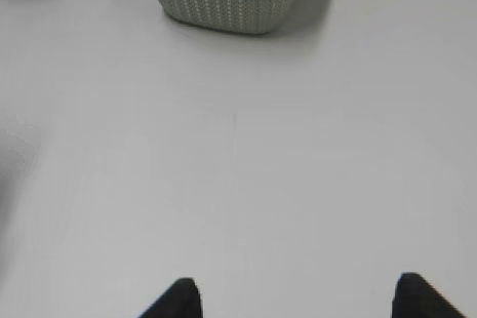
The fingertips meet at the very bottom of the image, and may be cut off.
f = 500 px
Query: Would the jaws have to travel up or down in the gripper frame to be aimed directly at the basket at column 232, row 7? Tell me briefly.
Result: Shift up.
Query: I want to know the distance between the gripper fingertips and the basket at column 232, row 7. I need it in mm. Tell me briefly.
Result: Close to 389 mm.
